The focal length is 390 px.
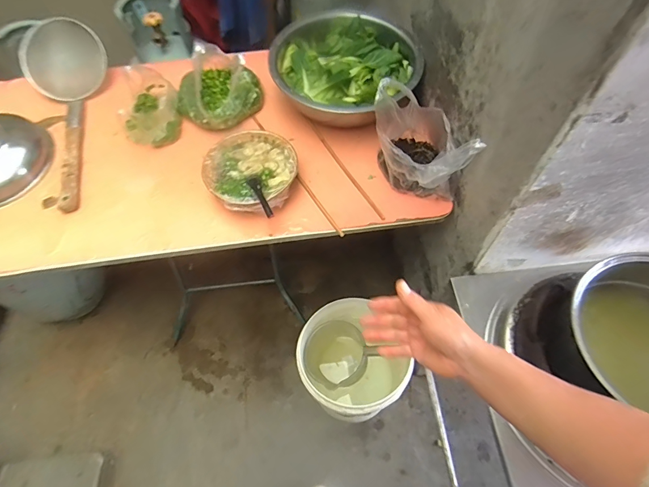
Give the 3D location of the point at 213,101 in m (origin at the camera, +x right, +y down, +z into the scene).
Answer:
(-0.269, -0.342, 0.941)

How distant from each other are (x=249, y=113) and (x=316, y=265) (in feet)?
2.44

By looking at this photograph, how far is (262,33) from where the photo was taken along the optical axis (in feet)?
3.82

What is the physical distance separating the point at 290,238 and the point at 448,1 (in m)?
0.54

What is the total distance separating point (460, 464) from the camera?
1.23m

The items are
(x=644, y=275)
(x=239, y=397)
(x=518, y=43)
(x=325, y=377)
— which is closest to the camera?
(x=518, y=43)

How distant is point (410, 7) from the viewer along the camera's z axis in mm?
946

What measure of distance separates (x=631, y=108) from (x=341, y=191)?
0.50 meters

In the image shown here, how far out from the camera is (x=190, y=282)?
1.38 metres

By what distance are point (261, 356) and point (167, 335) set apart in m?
0.36

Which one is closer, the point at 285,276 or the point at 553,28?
the point at 553,28

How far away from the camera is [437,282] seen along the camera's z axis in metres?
1.01

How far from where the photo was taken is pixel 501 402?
421 millimetres

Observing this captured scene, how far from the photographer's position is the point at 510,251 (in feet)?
2.42

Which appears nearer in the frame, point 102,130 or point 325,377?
point 102,130

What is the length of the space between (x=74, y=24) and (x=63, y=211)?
0.49 m

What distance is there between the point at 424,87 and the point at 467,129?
221 millimetres

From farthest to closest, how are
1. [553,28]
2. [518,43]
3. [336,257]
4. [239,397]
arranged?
[336,257]
[239,397]
[518,43]
[553,28]

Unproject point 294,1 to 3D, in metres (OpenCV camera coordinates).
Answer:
(-0.089, -0.716, 1.154)

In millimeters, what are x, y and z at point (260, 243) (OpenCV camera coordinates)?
(-131, 0, 787)

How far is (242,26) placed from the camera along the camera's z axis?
117.5cm

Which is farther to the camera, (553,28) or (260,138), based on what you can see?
(260,138)

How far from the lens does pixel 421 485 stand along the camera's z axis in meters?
1.20
